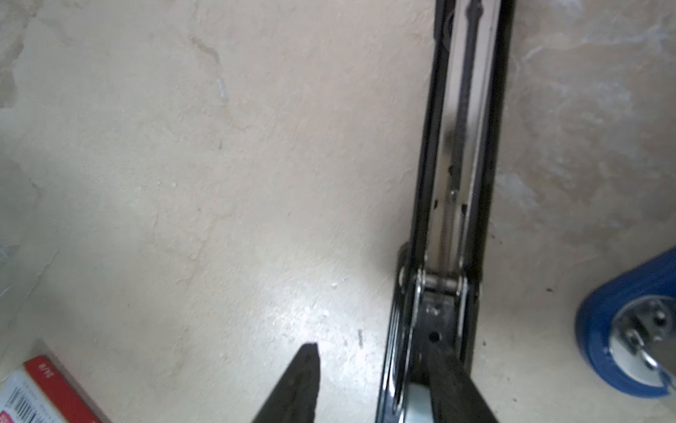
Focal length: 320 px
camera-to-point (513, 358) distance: 121 mm
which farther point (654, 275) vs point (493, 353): point (493, 353)
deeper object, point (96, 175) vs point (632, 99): point (96, 175)
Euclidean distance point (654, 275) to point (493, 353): 61 mm
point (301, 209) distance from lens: 141 mm
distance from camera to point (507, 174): 114 mm
